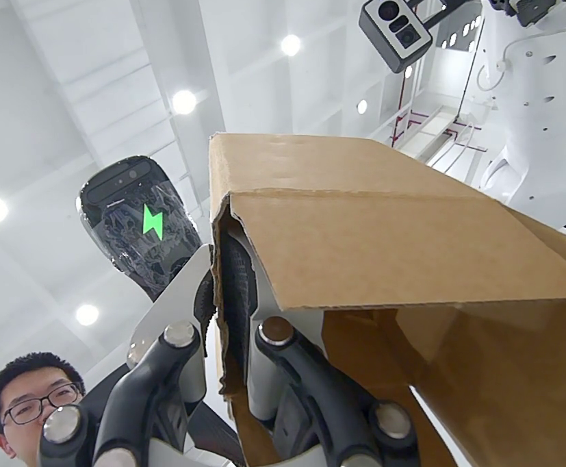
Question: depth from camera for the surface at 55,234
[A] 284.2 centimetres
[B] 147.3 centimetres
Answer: A

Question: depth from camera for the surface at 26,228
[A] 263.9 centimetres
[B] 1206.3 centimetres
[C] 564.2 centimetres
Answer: A

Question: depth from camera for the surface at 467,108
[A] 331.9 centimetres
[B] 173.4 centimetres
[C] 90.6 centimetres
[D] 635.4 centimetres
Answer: D

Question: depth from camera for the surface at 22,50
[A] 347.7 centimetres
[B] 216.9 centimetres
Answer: B

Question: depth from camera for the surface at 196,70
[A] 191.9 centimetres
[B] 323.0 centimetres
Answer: B

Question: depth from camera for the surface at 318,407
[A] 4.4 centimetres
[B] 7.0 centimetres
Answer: B

